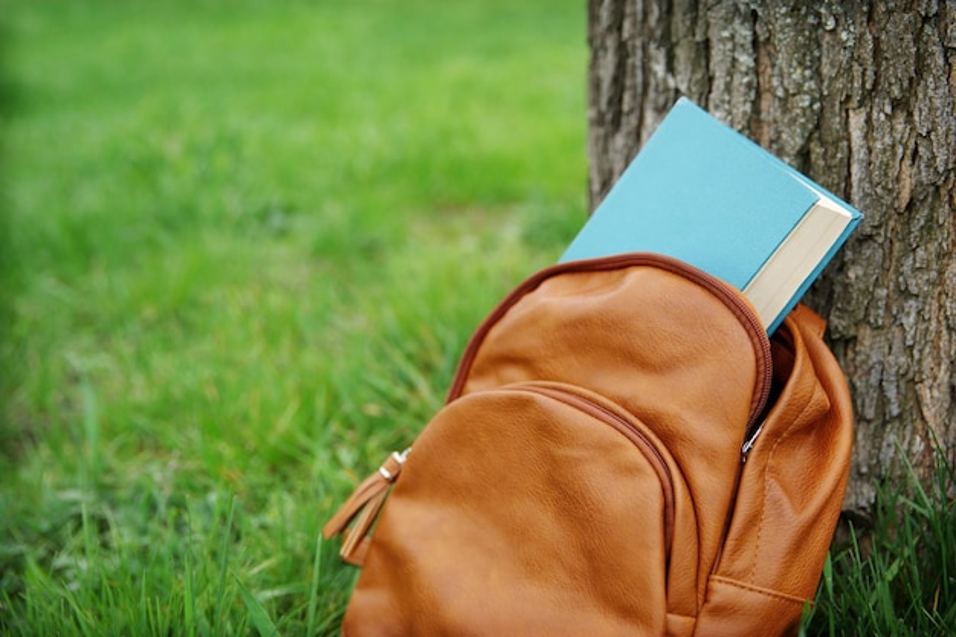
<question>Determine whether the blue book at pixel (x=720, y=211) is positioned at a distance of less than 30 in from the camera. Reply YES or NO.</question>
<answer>NO</answer>
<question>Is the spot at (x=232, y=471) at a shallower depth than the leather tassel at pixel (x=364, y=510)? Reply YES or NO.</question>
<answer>NO</answer>
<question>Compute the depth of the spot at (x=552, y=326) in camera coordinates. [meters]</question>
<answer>0.990 m</answer>
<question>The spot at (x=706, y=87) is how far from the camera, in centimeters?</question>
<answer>108.5 cm</answer>
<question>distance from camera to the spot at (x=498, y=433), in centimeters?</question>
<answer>97.3 cm</answer>
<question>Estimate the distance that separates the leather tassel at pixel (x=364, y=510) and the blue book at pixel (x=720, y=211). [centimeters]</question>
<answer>35.0 cm</answer>
